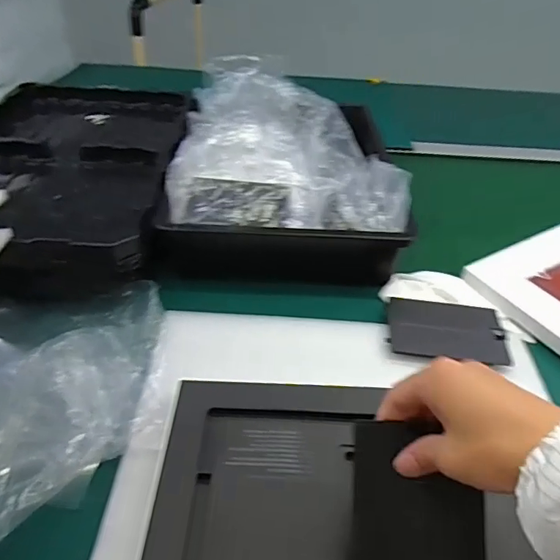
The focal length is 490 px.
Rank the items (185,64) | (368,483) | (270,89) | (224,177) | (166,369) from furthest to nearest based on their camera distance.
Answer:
(185,64)
(270,89)
(224,177)
(166,369)
(368,483)

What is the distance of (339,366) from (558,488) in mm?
274

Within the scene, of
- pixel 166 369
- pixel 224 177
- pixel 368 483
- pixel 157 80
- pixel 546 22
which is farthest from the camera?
pixel 546 22

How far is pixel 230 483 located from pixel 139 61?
46.13 inches

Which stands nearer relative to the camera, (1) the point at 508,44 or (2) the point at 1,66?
(2) the point at 1,66

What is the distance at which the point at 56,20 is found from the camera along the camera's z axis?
1.049 m

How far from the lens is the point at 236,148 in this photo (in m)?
0.592

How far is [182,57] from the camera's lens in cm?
136.5

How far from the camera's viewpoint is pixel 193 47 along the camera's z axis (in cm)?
145.0

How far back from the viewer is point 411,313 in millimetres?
524

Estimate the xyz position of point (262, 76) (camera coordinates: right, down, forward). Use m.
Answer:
(-0.029, -0.326, 0.781)

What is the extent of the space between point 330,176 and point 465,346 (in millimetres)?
289

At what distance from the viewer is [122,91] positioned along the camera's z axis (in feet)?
2.925

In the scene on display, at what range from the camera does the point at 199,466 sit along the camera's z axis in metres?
0.366

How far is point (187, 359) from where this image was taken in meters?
0.465

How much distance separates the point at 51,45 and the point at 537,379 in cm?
111.6

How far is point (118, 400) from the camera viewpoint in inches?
16.60

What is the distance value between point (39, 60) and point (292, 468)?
1026 millimetres

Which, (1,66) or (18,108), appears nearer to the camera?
(18,108)

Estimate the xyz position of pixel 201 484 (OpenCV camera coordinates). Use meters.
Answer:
(-0.057, 0.150, 0.357)

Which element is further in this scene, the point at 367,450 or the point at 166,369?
the point at 166,369

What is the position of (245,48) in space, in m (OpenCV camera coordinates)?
(-0.172, -1.144, 2.401)

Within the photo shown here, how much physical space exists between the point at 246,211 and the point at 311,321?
142 mm
